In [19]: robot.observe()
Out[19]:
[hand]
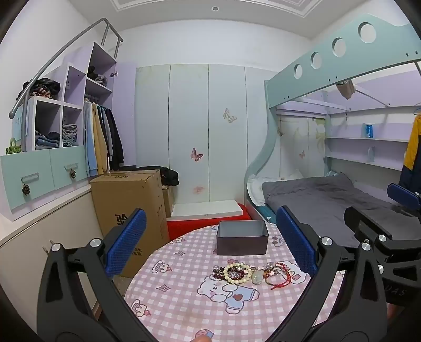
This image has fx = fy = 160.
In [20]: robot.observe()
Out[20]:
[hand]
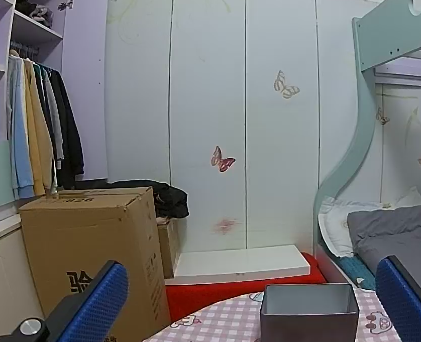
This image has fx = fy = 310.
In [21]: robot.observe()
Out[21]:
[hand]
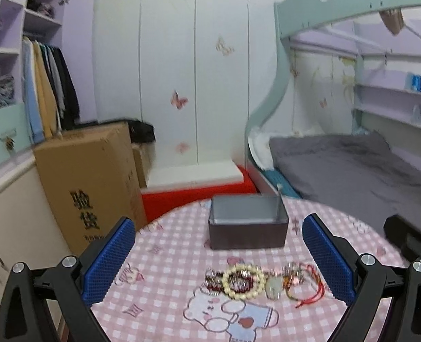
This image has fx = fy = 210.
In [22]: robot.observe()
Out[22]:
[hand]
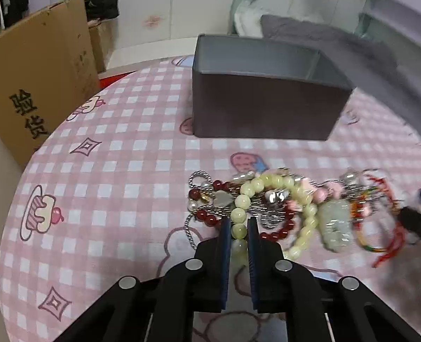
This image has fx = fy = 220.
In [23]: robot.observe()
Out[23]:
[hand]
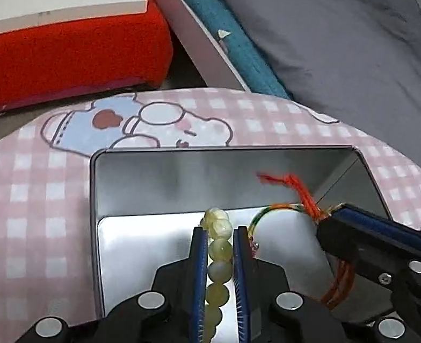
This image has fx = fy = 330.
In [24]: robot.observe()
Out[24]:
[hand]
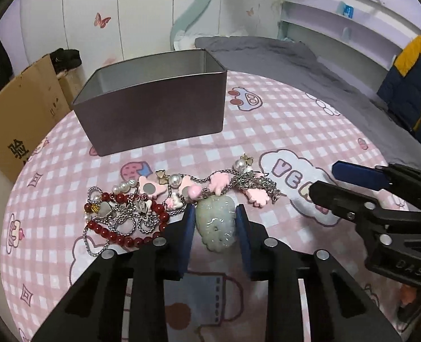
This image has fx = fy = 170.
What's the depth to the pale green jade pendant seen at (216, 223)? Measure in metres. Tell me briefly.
The depth is 0.1 meters.
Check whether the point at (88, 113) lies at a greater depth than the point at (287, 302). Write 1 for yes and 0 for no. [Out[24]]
1
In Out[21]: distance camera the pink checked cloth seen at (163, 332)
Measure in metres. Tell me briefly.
Roughly 0.2 meters from the viewpoint.
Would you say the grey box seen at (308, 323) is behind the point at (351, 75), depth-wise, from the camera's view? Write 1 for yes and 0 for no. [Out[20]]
0
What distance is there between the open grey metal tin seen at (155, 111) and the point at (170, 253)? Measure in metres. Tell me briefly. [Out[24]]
Roughly 0.1 meters in a straight line.
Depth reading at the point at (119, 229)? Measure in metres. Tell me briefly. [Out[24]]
Looks like 0.1 meters.
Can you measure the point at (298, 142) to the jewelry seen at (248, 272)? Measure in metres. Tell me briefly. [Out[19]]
Looks like 1.7 meters.
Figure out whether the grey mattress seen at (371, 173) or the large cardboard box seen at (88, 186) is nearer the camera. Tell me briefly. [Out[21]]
It looks like the large cardboard box is nearer.
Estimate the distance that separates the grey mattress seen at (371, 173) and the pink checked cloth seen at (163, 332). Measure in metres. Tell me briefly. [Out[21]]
It comes to 1.3 meters.
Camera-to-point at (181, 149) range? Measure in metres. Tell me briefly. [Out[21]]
Looks like 1.5 meters.
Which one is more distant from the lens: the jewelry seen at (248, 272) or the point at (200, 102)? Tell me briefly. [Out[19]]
The point at (200, 102) is the farther one.
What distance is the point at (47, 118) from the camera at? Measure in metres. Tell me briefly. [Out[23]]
Roughly 0.2 meters.
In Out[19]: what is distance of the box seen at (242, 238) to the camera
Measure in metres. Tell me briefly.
That's 0.4 meters.
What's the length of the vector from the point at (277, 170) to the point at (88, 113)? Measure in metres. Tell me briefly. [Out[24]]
Estimated: 0.2 meters.
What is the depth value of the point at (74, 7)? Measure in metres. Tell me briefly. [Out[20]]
Depth: 1.4 meters.
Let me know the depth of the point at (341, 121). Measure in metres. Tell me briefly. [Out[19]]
1.4 meters.
